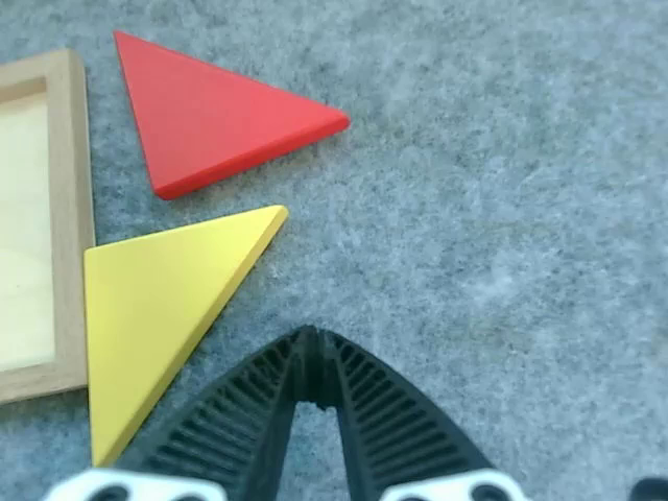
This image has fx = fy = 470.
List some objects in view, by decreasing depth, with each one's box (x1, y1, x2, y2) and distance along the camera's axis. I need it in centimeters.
1. wooden tray: [0, 50, 95, 402]; 16.4 cm
2. red triangle block: [114, 31, 350, 199]; 15.6 cm
3. yellow triangle block: [85, 206, 287, 466]; 14.5 cm

